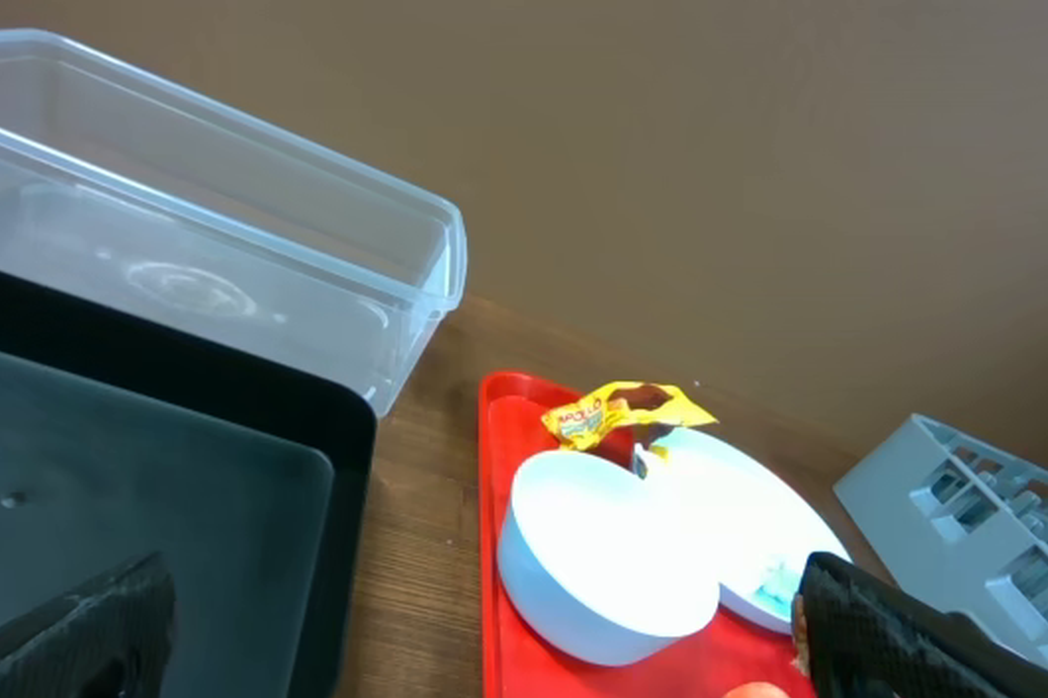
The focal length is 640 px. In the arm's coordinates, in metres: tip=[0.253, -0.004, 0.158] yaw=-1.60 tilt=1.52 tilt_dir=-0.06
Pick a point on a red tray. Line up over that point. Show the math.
Red tray: at (734, 653)
Spot straight below the gripper: below the image
Offset right in the image: about 0.230 m
Offset up in the image: about 0.166 m
Image right, in the arm's axes = (cos(yaw), sin(yaw)) = (cos(-1.60), sin(-1.60)) = (-0.029, -1.000)
Image up, in the arm's axes = (-sin(yaw), cos(yaw)) = (1.000, -0.029)
Move = offset right * image right + offset up * image up = 0.230 * (-0.029, -1.000) + 0.166 * (1.000, -0.029) = (0.159, -0.235) m
Target = tip + move = (0.253, -0.004) + (0.159, -0.235) = (0.412, -0.239) m
Distance to move = sqrt(0.159^2 + (-0.235)^2) = 0.284 m
Already lined up (within 0.02 m)? 0.284 >= 0.02, so no
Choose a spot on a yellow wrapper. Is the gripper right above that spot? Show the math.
Yellow wrapper: at (623, 404)
Spot straight below the gripper: below the image
Offset right in the image: about 0.152 m
Offset up in the image: about 0.298 m
Image right, in the arm's axes = (cos(yaw), sin(yaw)) = (cos(-1.60), sin(-1.60)) = (-0.029, -1.000)
Image up, in the arm's axes = (-sin(yaw), cos(yaw)) = (1.000, -0.029)
Move = offset right * image right + offset up * image up = 0.152 * (-0.029, -1.000) + 0.298 * (1.000, -0.029) = (0.294, -0.161) m
Target = tip + move = (0.253, -0.004) + (0.294, -0.161) = (0.547, -0.165) m
Distance to move = sqrt(0.294^2 + (-0.161)^2) = 0.335 m
Lined up (within 0.02 m)? 0.335 >= 0.02, so no
